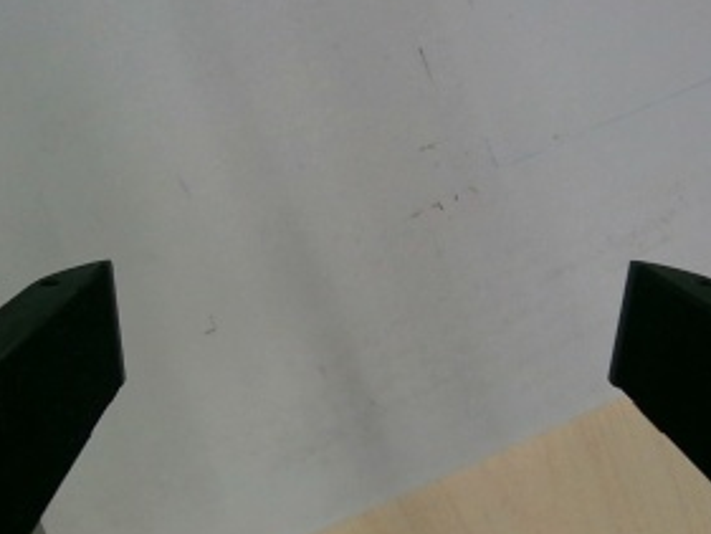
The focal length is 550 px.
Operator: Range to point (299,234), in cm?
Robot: About 24.7 cm.
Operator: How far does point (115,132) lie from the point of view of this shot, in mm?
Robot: Roughly 236 mm.
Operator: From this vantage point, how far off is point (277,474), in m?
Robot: I'd estimate 0.245 m.
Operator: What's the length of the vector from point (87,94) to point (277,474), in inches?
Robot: I'd say 7.5 in.
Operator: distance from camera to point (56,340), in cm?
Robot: Maybe 7.3 cm.
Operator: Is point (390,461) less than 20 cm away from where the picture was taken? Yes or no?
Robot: no
